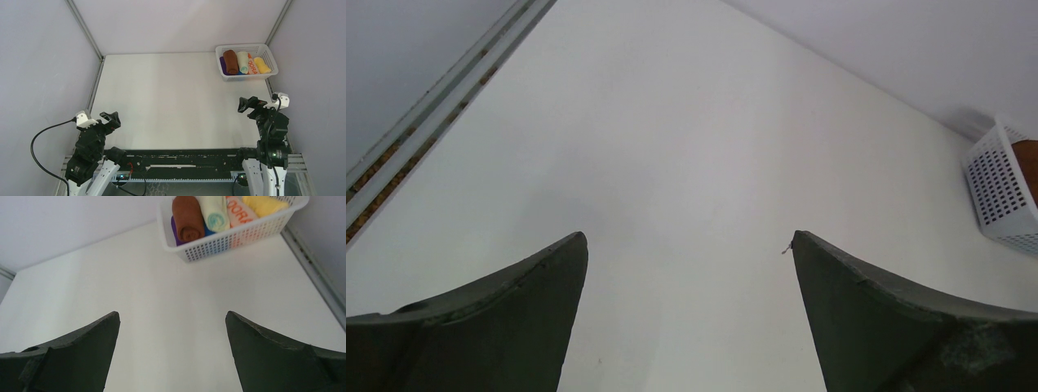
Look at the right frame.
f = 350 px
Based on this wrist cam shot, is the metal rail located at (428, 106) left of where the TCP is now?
Yes

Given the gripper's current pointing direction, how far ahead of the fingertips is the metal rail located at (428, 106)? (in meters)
0.252

